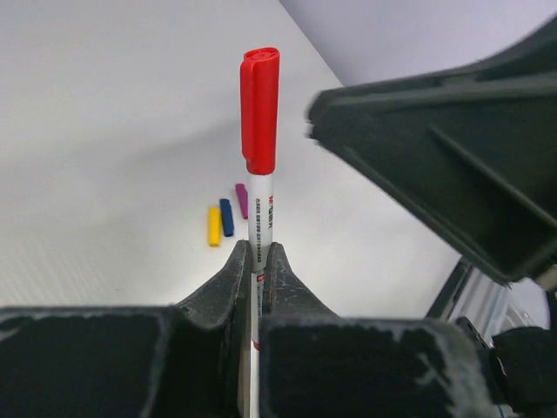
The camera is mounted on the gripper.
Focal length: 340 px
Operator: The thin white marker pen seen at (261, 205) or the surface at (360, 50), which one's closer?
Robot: The thin white marker pen seen at (261, 205).
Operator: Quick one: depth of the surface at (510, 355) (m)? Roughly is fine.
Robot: 0.37 metres.
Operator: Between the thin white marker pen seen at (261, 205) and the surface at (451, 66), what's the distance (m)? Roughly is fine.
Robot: 0.59 metres.
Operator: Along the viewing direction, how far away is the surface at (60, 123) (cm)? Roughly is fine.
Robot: 32 centimetres.
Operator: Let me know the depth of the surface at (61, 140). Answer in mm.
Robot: 314 millimetres.
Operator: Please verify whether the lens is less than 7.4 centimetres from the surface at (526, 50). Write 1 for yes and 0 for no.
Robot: 0
